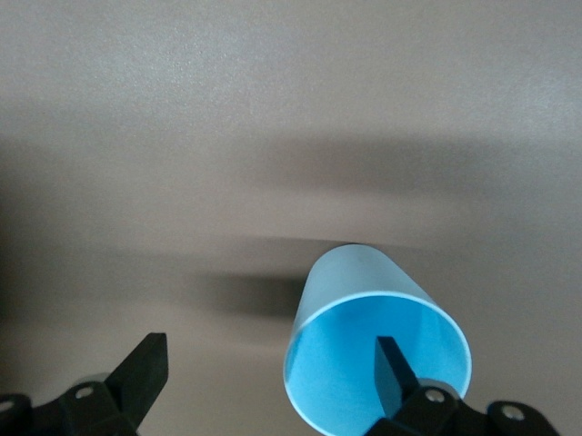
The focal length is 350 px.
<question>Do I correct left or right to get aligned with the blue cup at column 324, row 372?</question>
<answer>right</answer>
